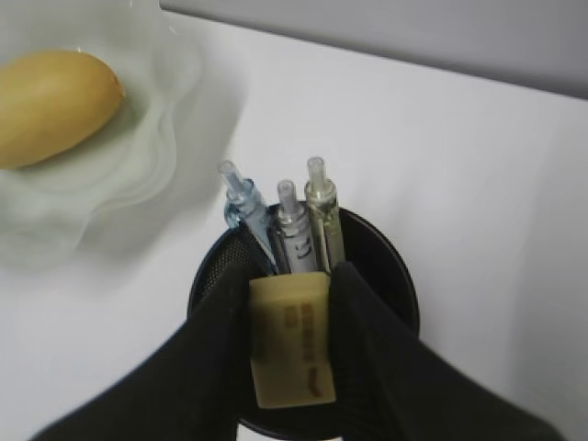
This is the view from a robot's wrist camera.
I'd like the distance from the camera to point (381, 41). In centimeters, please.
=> Around 29.4 cm.
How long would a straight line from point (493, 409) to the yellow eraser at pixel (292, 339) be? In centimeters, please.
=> Around 5.0 cm.
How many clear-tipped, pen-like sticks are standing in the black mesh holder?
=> Three
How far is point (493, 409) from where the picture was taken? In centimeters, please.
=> Around 6.1 cm.
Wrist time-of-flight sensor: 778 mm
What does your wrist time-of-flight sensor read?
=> 778 mm
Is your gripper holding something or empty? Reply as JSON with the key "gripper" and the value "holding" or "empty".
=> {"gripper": "holding"}
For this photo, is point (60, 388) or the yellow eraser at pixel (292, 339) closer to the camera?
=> The yellow eraser at pixel (292, 339).
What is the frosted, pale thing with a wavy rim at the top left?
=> A bowl
